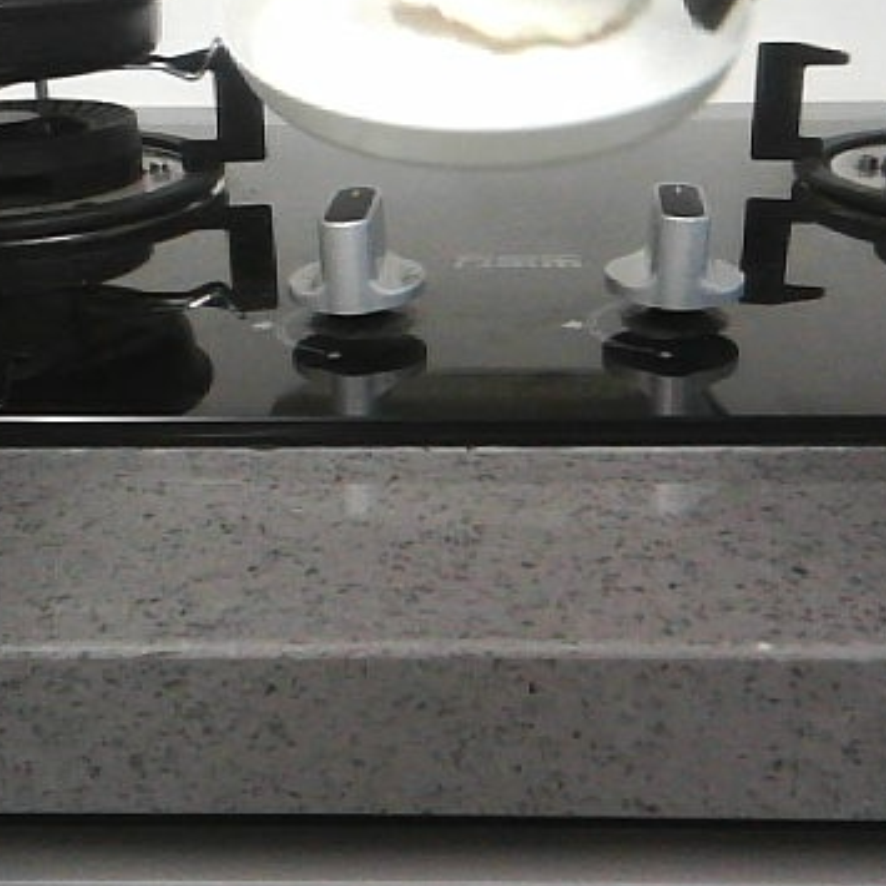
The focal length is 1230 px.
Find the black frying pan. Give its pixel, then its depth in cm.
(8, 31), 42.9 cm
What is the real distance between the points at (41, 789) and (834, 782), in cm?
15.7
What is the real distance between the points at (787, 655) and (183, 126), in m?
0.663
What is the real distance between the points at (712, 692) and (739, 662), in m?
0.008
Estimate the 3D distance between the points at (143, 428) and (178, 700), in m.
0.097
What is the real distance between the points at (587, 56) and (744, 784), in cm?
26.6
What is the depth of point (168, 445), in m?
0.311
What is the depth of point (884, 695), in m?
0.233
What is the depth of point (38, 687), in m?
0.236
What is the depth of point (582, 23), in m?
0.433
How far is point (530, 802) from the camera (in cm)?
24.4
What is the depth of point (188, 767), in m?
0.242
